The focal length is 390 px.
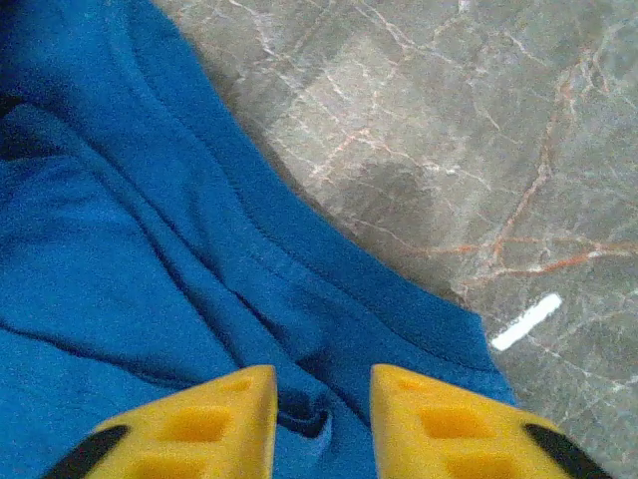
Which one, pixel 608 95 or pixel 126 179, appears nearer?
pixel 608 95

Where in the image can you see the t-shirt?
[119, 231]

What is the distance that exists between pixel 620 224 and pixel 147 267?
6.04 inches

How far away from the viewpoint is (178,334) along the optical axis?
0.135 m

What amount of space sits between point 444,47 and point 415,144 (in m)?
0.031

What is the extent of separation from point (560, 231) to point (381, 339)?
0.214ft

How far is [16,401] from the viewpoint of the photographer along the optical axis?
0.148m

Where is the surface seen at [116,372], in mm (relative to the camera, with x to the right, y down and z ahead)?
(-74, 49, 139)

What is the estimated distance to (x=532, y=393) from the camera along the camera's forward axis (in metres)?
0.126

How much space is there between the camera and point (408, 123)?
0.124 m

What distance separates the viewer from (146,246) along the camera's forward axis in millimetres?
134

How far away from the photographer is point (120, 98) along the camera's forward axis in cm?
12.2

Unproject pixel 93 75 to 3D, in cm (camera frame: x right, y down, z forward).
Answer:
(-7.2, -5.1, 12.2)

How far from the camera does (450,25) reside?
11.9 centimetres

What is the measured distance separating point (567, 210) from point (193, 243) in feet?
0.395

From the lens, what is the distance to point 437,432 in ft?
0.239
